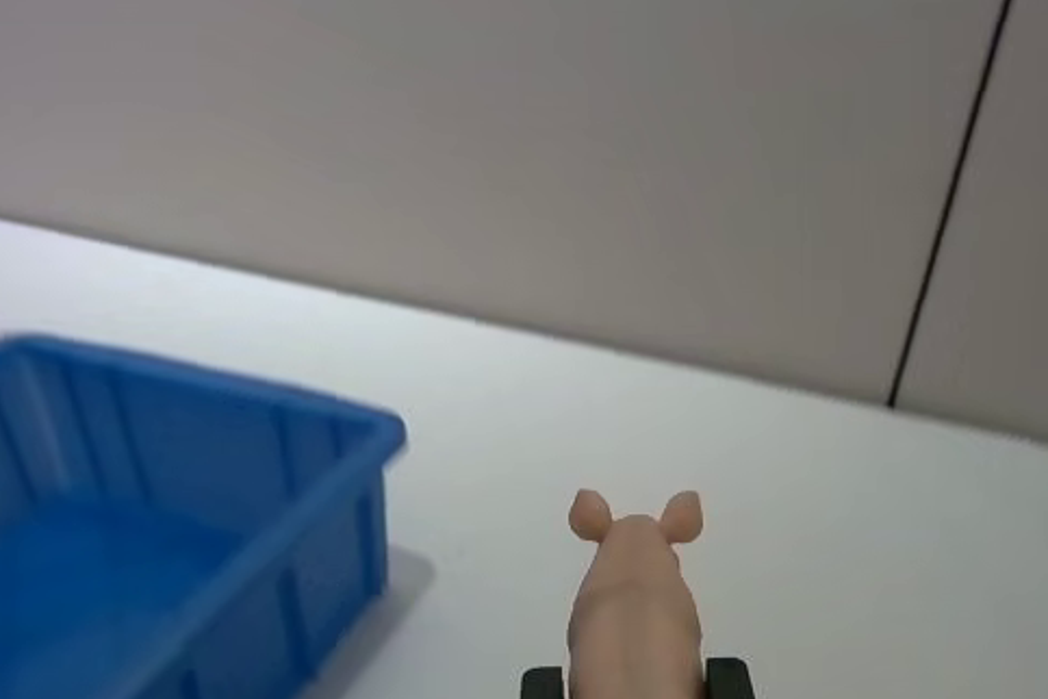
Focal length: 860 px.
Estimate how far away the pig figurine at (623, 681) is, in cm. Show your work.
Real span: about 2.5 cm
Opposite edges: (569, 681), (701, 681)
Apparent span = 701 - 569 = 132 px
Depth = focal length * real span / apparent span = 860 * 2.5 / 132 = 16.3 cm
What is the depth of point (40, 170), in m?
0.600
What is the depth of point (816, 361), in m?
0.511
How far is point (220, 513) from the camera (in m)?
0.355
